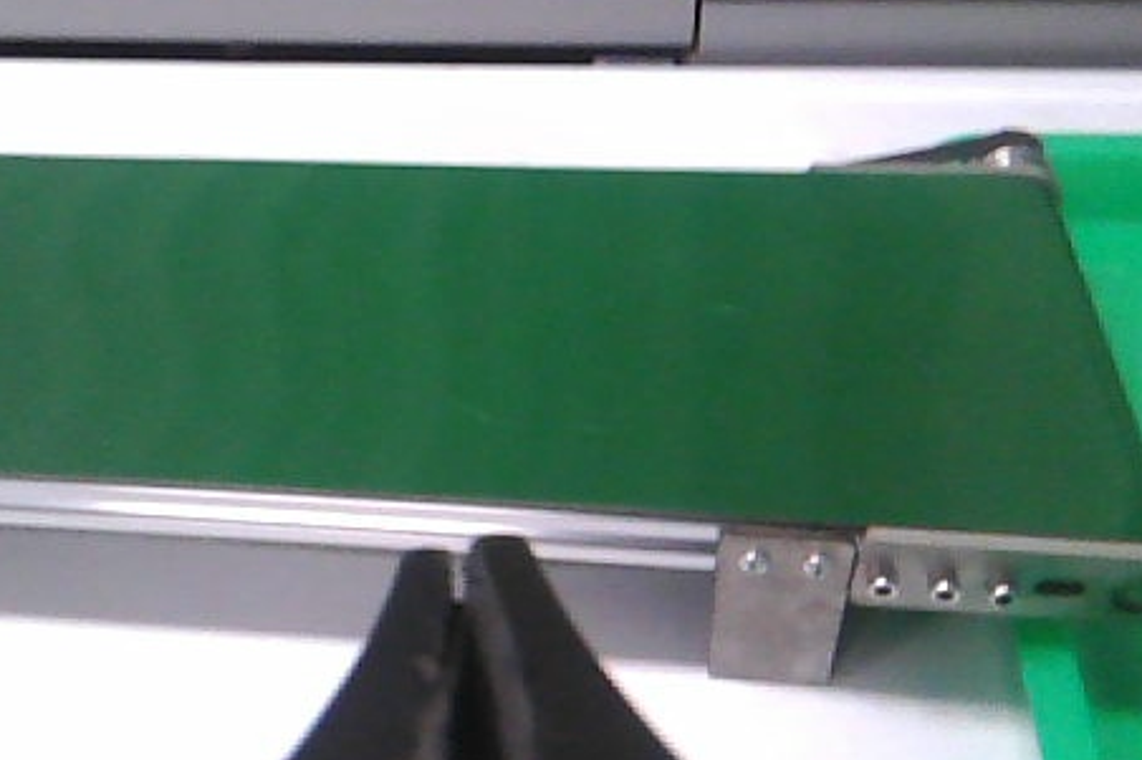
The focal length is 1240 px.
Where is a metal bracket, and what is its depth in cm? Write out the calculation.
Pixel: (779, 574)
Edges: (716, 599), (844, 607)
Size in the image = √((844 - 716)² + (607 - 599)²) = 128 px
Physical size ≈ 3.3 cm
Depth = focal length · physical size / size in the image = 1240 · 3.3 / 128 = 32.0 cm
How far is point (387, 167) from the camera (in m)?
0.431
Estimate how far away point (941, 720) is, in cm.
34.6
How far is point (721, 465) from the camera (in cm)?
32.8
